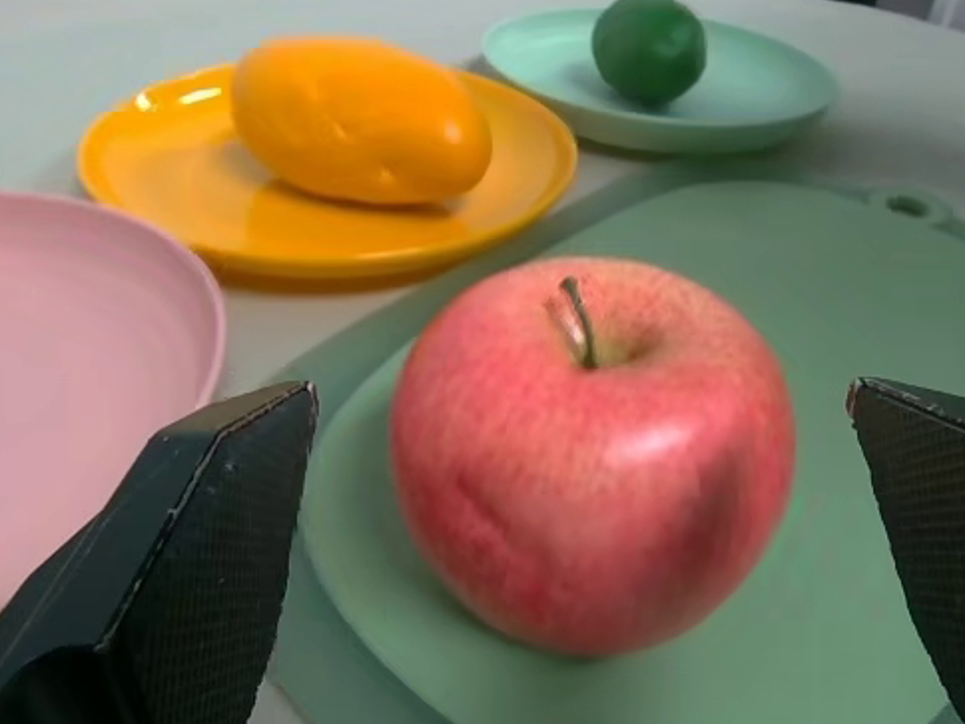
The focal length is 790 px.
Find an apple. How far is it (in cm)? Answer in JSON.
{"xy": [591, 415], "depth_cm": 12.2}
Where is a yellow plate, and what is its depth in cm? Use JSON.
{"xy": [166, 160], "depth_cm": 31.0}
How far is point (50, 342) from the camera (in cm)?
22.3
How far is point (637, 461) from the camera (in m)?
0.12
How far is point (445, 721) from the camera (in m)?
0.14
